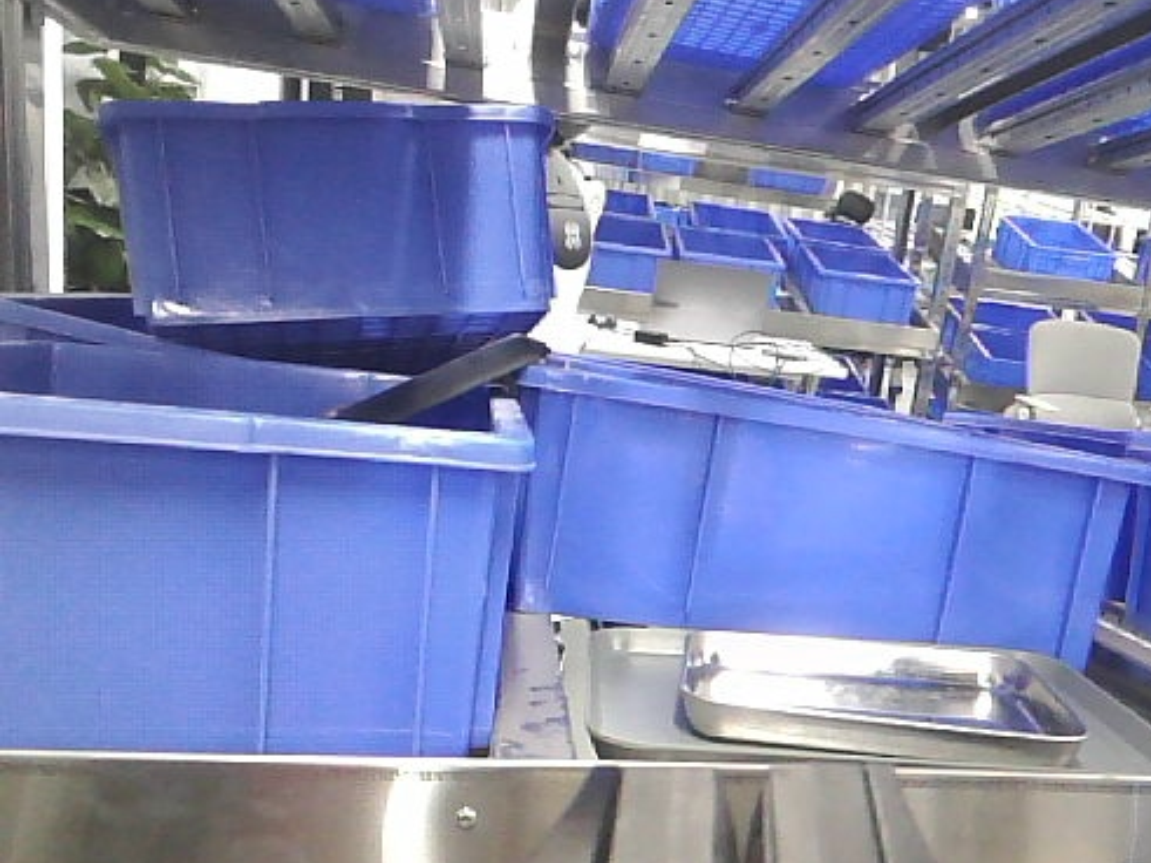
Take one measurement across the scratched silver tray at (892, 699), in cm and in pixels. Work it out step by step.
True size ≈ 23.8 cm
Edge pixels: (683, 685), (1074, 713)
Apparent size = sqrt((1074 - 683)^2 + (713 - 685)^2) = 392 px
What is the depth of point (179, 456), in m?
0.51
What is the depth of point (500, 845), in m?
0.51
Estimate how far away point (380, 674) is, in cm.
54.8
